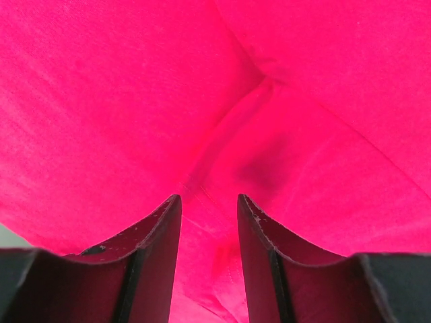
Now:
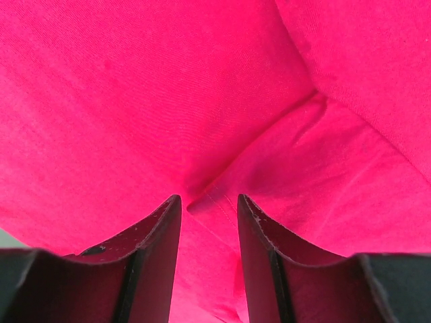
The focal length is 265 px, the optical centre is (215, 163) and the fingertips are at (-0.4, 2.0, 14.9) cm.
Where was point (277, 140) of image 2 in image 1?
[237, 124]
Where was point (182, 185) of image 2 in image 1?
[155, 172]
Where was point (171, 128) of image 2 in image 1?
[139, 118]
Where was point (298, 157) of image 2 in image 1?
[258, 139]
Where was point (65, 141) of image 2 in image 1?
[48, 136]
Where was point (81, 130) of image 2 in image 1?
[60, 124]
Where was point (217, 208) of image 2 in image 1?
[191, 196]
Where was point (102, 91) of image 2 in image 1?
[75, 88]
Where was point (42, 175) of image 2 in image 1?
[29, 168]
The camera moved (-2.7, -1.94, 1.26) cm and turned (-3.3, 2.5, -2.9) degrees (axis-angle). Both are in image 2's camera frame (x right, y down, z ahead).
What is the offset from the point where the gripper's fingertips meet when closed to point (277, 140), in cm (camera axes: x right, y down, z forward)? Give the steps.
In image 1: (237, 124)
Lens distortion: small
With the camera's turn undone = (237, 124) rotated by (3.3, -2.5, 2.9) degrees = (228, 109)
Disparity in x = 228 - 277 = -49 px
Pixels from centre = 228 - 215 = 13 px
Depth = (focal length * move right - pixels from centre * move ahead) / disparity = (265 * (-2.7) - 13 * 1.26) / (-49) = (-715.5 - 16.38) / (-49) = -731.88 / (-49) = 14.9 cm
Right of the camera = (x - centre x) * depth / focal length = (277 - 215) * 14.9 / 265 = 3.5 cm
Down from the camera = (y - centre y) * depth / focal length = (140 - 163) * 14.9 / 265 = -1.3 cm
Offset = (right, down, depth) - fingertips = (3.5, -1.3, 14.9) - (-0.4, 2.0, 14.9) = (3.9, -3.3, 0.0) cm
Between the fingers? no
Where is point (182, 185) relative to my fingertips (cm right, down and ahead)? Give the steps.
In image 1: (155, 172)
Lens distortion: small
With the camera's turn undone = (155, 172) rotated by (3.3, -2.5, 2.9) degrees = (143, 153)
Disparity in x = 143 - 182 = -39 px
Pixels from centre = 143 - 215 = -72 px
Depth = (focal length * move right - pixels from centre * move ahead) / disparity = (265 * (-2.7) - (-72) * 1.26) / (-39) = (-715.5 - (-90.72)) / (-39) = -624.78 / (-39) = 16.0 cm
Right of the camera = (x - centre x) * depth / focal length = (182 - 215) * 16.0 / 265 = -2.0 cm
Down from the camera = (y - centre y) * depth / focal length = (185 - 163) * 16.0 / 265 = 1.3 cm
Offset = (right, down, depth) - fingertips = (-2.0, 1.3, 16.0) - (-0.4, 2.0, 14.9) = (-1.6, -0.7, 1.1) cm
Between the fingers? maybe
